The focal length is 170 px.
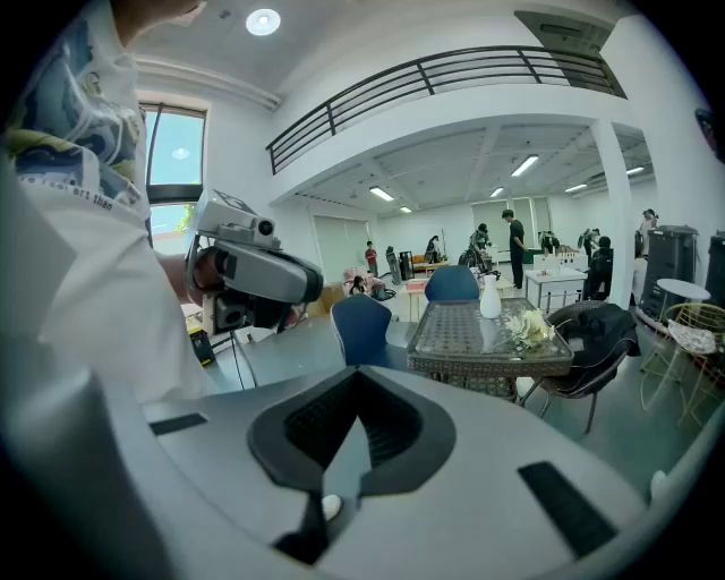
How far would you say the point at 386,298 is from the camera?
446.0 centimetres

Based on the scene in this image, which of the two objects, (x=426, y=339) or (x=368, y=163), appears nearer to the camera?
(x=426, y=339)

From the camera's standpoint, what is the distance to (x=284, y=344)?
2340mm

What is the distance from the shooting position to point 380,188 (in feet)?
10.679

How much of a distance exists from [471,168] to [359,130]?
9.599ft

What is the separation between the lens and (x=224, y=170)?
6.810ft

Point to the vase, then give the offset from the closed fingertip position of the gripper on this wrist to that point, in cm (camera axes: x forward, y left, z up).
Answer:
(489,299), offset (59.2, -61.6, -1.2)

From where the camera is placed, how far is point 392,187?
398.7 centimetres

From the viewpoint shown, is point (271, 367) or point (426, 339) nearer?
point (426, 339)

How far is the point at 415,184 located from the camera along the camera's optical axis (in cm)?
395.8

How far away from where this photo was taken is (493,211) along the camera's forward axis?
5.092 meters

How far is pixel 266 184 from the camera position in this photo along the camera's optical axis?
9.191 feet

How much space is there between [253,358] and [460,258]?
3.278 meters

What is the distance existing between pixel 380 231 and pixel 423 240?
171.4cm

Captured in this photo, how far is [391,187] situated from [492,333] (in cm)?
434.9

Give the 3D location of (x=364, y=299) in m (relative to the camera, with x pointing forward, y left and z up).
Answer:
(1.069, -0.015, -0.087)

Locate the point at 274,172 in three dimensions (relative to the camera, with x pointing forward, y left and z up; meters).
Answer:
(2.825, 1.743, 2.268)

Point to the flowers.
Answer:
(530,327)

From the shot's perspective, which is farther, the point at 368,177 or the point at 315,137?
the point at 368,177
